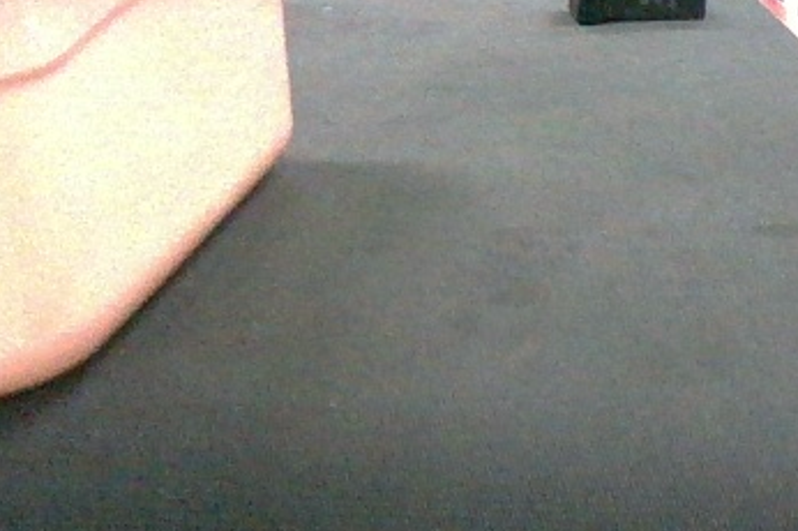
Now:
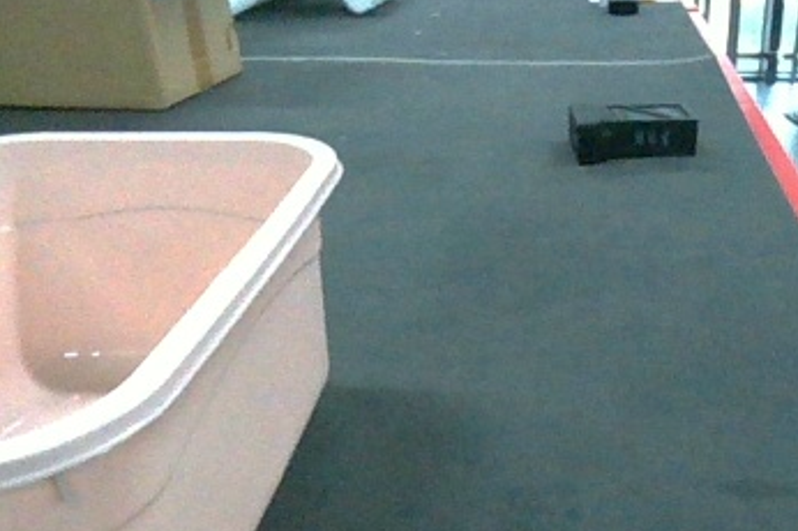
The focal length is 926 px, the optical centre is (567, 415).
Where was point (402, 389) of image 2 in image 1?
[378, 163]
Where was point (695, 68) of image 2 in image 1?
out of view
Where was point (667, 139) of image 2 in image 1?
out of view
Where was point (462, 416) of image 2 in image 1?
[445, 182]
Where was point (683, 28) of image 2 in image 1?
out of view
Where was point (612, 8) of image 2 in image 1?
out of view
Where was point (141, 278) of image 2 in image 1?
hidden
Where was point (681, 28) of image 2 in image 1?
out of view
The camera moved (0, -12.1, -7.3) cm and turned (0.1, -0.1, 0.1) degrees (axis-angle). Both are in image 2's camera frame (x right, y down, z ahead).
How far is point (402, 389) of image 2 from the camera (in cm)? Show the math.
In image 1: (378, 163)
Lens distortion: small
Corrected for the turn = (378, 163) rotated by (-0.1, 0.1, -0.1) degrees = (379, 165)
Disparity in y = 165 - 389 = -224 px
Pixels from centre = 165 - 415 = -250 px
Depth = (focal length · move down - pixels from centre · move ahead) / disparity = (926 · (-12.1) - (-250) · (-7.3)) / (-224) = (-11204.6 - 1825) / (-224) = -13029.6 / (-224) = 58.2 cm
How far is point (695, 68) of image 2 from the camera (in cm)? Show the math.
In image 1: out of view, so can't triangulate
Depth ≈ 145.3 cm
